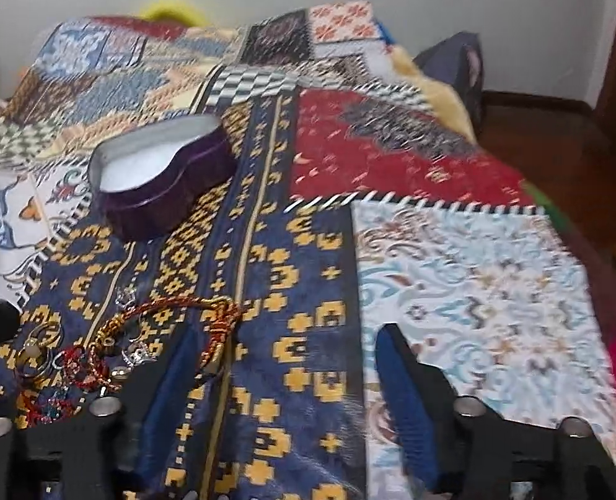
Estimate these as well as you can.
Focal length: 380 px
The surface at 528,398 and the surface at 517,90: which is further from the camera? The surface at 517,90
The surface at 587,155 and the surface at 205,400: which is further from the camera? The surface at 587,155
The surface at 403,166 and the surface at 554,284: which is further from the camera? The surface at 403,166
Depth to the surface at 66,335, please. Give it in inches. 6.2 in
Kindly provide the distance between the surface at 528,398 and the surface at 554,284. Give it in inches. 2.6 in
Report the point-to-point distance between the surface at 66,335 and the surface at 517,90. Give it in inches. 78.2 in
